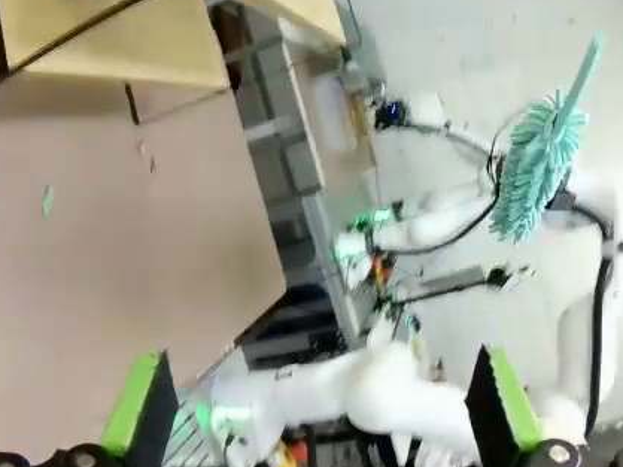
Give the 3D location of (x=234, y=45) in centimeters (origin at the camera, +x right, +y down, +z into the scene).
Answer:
(-51.8, -127.2, 349.2)

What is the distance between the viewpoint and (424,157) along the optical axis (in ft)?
11.379

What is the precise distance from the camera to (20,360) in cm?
49.0

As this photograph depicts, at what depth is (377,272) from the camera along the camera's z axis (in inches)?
98.97

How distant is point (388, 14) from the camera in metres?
3.456

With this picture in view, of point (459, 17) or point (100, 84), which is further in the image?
point (459, 17)

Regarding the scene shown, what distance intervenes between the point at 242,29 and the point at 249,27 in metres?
0.067

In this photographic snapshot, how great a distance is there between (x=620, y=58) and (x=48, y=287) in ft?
11.867

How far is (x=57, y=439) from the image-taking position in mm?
507

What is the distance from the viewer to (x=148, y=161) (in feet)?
2.606

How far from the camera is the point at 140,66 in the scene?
528 millimetres

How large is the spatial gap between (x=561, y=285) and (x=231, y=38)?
287.7 centimetres

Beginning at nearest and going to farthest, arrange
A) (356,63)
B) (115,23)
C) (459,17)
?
1. (115,23)
2. (356,63)
3. (459,17)

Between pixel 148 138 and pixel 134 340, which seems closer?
pixel 134 340

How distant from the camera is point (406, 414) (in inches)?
34.87

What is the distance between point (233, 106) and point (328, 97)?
117.1 cm

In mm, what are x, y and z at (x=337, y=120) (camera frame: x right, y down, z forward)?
(114, -488, 2299)
